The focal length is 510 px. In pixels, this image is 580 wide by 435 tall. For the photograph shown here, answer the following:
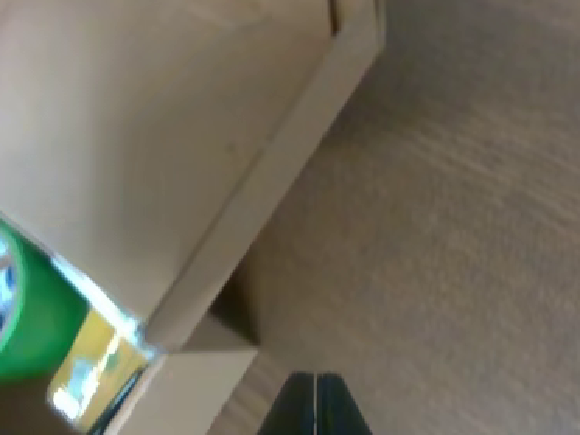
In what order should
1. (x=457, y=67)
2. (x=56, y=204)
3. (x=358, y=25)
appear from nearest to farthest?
(x=358, y=25)
(x=56, y=204)
(x=457, y=67)

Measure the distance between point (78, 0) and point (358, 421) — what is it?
233 mm

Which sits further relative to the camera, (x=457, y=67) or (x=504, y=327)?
(x=457, y=67)

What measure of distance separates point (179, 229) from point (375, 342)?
12.2 cm

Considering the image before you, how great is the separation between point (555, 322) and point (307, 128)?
0.156 m

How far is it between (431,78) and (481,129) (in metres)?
0.041

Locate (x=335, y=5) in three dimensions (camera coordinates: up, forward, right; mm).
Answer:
(76, 177, 16)

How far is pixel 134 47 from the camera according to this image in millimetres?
219

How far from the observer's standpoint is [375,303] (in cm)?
26.0

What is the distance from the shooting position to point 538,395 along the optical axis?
0.230m

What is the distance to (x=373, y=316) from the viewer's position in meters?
0.259

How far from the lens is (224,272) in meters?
0.183

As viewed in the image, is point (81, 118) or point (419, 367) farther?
point (419, 367)

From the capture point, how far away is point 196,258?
18.3 centimetres

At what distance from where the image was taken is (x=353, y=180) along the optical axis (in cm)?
27.8

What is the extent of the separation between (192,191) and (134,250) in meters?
0.031

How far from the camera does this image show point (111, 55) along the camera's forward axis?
221 mm

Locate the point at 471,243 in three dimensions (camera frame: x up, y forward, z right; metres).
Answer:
(-0.013, 0.253, 0.093)

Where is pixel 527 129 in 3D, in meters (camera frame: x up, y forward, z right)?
(0.046, 0.258, 0.126)

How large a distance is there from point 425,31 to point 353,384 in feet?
0.657

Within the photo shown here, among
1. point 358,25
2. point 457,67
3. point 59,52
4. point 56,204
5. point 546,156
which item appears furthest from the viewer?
point 457,67

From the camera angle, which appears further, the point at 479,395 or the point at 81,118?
the point at 479,395

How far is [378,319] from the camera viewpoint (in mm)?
258
